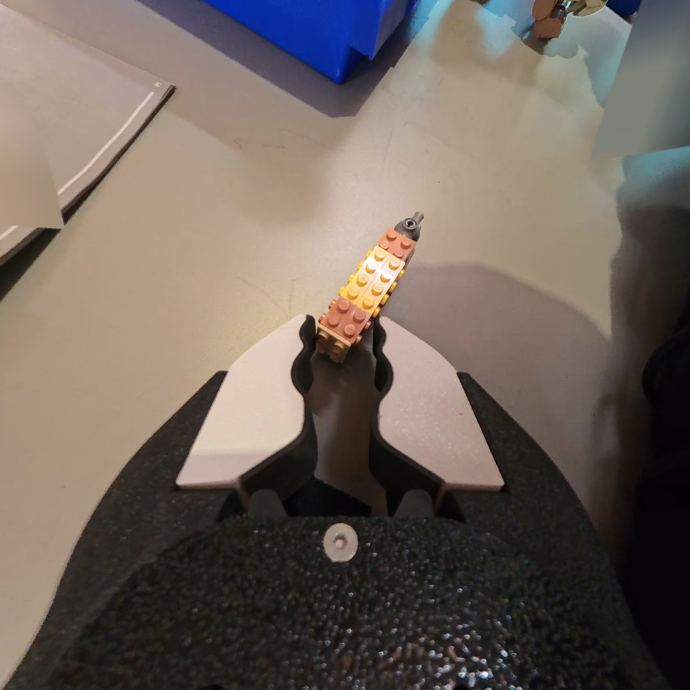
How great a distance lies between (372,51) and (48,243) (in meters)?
0.20

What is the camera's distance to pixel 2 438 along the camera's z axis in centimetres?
11.2

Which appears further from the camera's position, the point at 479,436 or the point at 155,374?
the point at 155,374

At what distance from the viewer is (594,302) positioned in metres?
0.20

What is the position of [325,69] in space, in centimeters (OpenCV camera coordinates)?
(-1.3, -18.3, 19.2)

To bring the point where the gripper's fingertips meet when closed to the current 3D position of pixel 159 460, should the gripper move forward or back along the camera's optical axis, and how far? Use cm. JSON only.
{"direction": "back", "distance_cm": 7.7}

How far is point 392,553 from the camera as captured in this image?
47 mm

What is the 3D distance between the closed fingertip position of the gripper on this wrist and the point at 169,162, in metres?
0.13

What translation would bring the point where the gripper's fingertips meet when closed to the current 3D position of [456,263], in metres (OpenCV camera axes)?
(0.071, -0.041, 0.042)

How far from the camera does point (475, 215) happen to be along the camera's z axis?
0.20 m

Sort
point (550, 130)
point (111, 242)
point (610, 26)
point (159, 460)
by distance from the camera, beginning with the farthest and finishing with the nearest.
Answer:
point (610, 26)
point (550, 130)
point (111, 242)
point (159, 460)

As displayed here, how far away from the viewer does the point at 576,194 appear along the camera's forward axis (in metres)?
0.23

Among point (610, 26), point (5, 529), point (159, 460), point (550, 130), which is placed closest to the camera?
point (159, 460)

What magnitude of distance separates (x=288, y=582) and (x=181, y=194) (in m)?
0.18

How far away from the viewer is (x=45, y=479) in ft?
0.37

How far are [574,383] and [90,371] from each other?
258 mm

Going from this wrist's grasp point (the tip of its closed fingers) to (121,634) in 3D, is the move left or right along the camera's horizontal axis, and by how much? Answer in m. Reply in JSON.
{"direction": "left", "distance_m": 0.030}

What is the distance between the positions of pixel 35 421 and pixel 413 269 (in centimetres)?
19.2

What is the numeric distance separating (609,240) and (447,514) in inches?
10.52

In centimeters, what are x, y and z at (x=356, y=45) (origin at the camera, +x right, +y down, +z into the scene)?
(0.7, -17.7, 17.1)

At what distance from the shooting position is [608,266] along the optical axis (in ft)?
0.70

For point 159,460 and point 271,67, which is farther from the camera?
point 271,67

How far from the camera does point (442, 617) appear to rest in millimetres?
41

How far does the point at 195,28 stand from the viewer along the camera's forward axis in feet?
0.61

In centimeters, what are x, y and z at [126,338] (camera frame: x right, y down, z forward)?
(-9.9, -0.3, 13.1)

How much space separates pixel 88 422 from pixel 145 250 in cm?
8.2

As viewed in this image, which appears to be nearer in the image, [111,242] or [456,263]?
[111,242]
